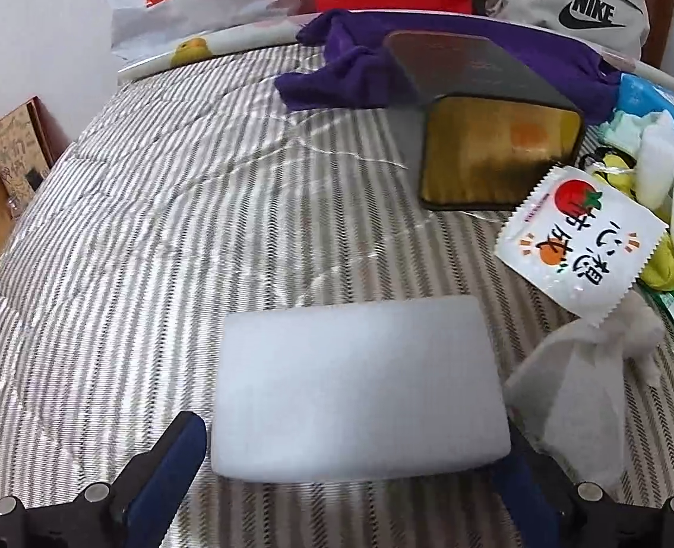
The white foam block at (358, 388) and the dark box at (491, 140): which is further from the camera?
the dark box
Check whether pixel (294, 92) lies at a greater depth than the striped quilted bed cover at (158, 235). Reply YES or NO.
YES
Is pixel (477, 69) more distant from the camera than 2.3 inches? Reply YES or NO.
YES
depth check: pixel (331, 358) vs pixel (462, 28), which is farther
pixel (462, 28)
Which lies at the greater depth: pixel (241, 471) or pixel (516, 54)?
pixel (516, 54)
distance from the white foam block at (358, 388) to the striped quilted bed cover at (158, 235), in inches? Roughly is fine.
6 inches
